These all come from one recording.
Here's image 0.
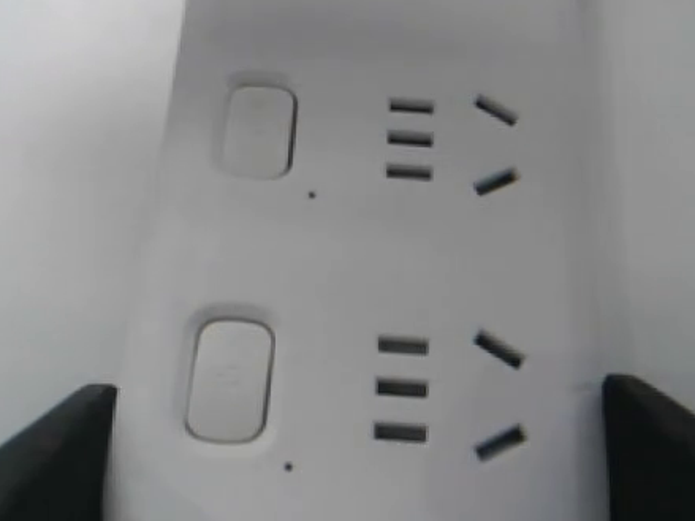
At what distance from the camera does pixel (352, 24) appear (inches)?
5.0in
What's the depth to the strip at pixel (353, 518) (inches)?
3.9in
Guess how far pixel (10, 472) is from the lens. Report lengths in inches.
3.5in
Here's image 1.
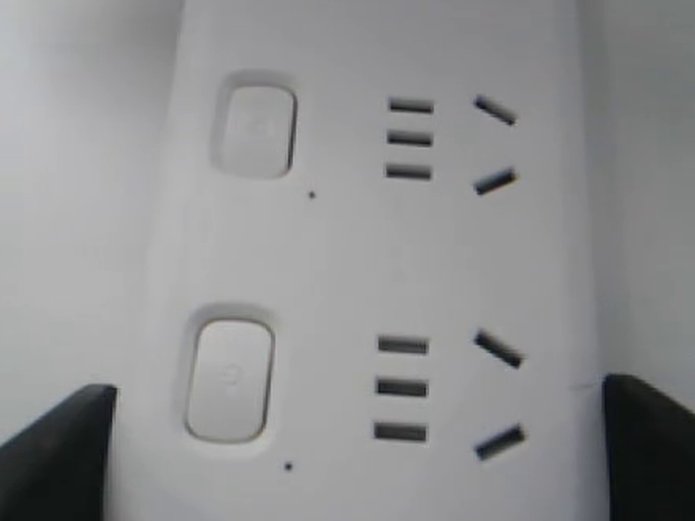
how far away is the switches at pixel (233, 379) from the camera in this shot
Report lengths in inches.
4.2in
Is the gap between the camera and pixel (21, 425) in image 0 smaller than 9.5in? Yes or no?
yes
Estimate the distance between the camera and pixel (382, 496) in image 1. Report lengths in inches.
4.0in
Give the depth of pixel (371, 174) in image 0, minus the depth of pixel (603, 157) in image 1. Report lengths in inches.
-2.0in
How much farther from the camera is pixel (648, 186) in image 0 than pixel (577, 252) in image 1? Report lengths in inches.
1.9in
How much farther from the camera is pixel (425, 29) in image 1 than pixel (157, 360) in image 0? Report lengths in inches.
0.9in
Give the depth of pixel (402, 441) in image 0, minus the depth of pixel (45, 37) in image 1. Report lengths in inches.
-2.7in
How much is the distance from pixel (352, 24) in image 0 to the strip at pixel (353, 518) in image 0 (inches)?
3.0in
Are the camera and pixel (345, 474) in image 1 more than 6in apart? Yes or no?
no
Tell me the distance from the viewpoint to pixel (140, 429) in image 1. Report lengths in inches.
4.1in
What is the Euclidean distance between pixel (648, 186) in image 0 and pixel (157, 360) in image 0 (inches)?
4.4in
